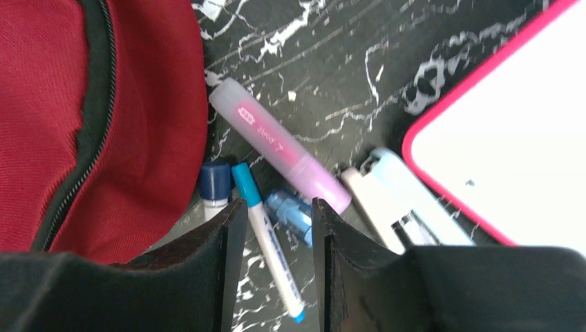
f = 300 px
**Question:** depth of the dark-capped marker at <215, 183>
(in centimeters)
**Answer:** The camera is 19.5 cm from the dark-capped marker at <215, 183>.

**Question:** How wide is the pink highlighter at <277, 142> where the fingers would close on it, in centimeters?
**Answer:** My estimate is 2.4 cm.

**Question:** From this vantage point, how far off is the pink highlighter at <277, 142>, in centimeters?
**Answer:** Estimated at 19.9 cm.

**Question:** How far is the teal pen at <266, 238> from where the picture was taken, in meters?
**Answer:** That's 0.212 m.

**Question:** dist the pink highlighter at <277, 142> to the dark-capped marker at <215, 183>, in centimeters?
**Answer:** I get 4.8 cm.

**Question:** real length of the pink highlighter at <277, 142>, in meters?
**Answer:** Around 0.118 m, longest side.

